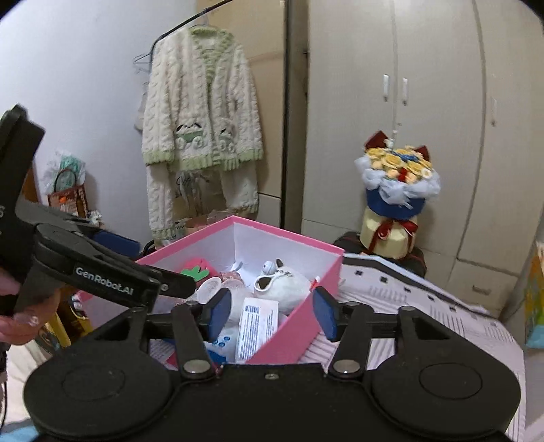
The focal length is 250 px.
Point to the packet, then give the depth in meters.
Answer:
(255, 326), 0.267 meters

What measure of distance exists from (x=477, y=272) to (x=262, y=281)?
3.196 ft

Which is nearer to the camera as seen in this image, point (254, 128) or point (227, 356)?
point (227, 356)

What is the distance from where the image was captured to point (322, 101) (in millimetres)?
893

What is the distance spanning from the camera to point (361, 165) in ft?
2.247

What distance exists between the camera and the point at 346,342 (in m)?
0.072

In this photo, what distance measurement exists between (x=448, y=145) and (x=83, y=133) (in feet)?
5.619

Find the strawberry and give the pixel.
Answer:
[195,270]

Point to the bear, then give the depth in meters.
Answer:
(282,286), 0.336 meters

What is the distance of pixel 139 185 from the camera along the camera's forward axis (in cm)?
143.3

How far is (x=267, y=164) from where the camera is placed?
1.261 m

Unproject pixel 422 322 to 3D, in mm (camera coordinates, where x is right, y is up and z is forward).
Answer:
(56, -32, 78)

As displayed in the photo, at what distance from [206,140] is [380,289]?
0.859 m

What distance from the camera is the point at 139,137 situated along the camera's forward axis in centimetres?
132.2

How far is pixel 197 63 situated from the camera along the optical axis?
0.826m

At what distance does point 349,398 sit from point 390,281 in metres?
0.467

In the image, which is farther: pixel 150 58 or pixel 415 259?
pixel 150 58

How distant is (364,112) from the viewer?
2.721 ft

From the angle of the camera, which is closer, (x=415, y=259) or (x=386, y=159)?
(x=386, y=159)

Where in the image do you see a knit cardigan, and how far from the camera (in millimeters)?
[200, 112], 910 millimeters

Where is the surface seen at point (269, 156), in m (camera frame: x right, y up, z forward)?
(-0.007, 0.402, 1.236)
